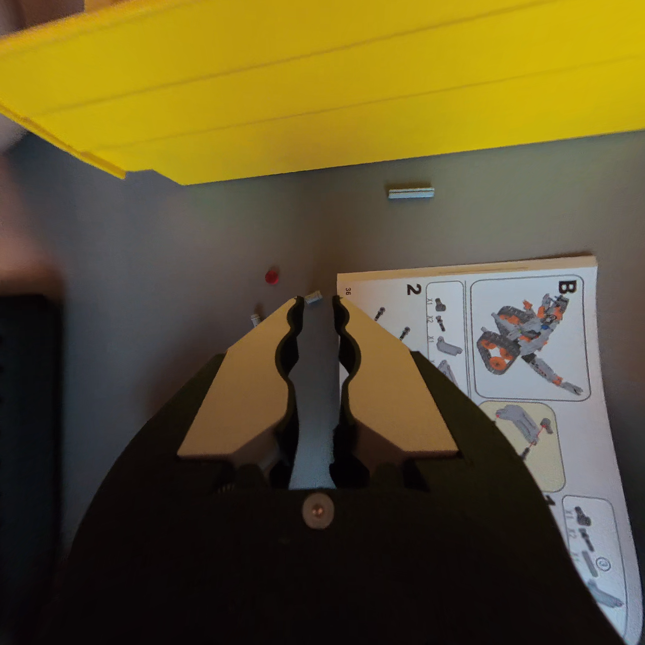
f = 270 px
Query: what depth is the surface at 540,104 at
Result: 10.7cm.
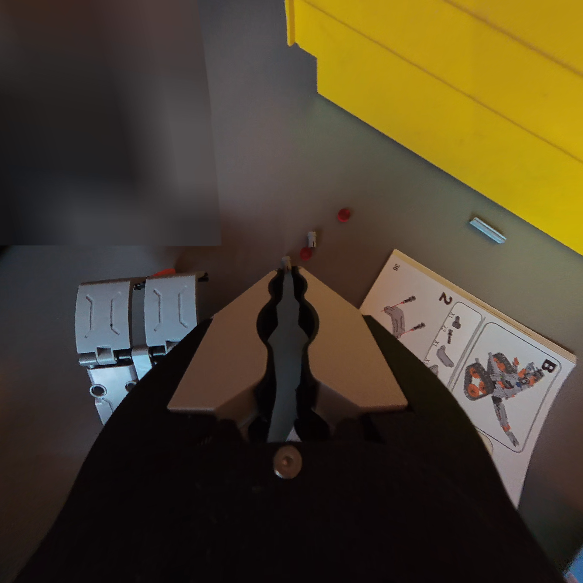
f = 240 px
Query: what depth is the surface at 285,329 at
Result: 15.3cm.
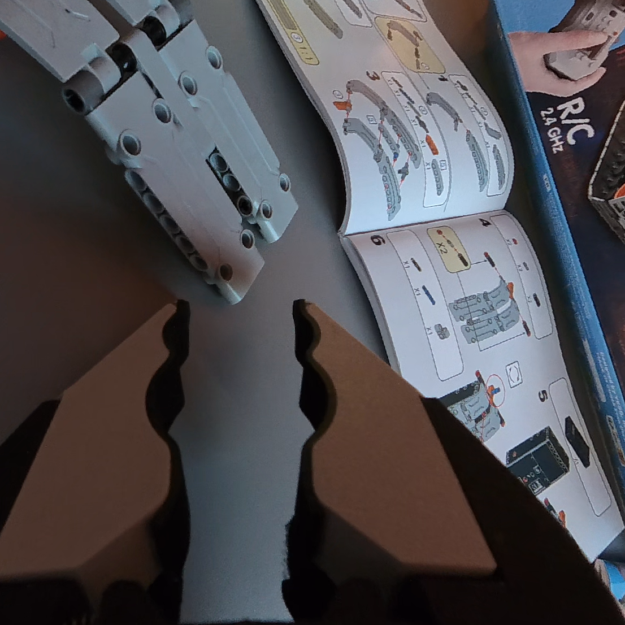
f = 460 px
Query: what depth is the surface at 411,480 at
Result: 7.7cm.
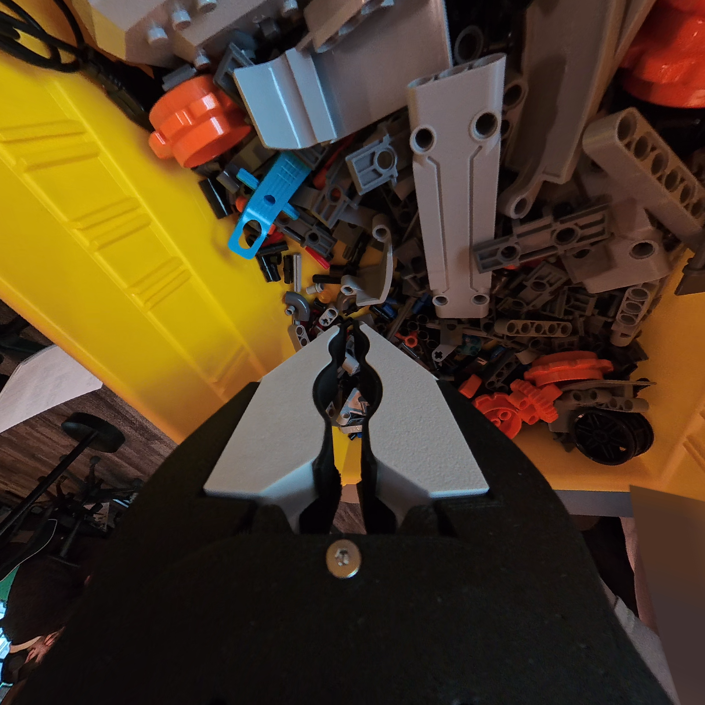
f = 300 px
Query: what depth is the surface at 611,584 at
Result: 46.7cm.
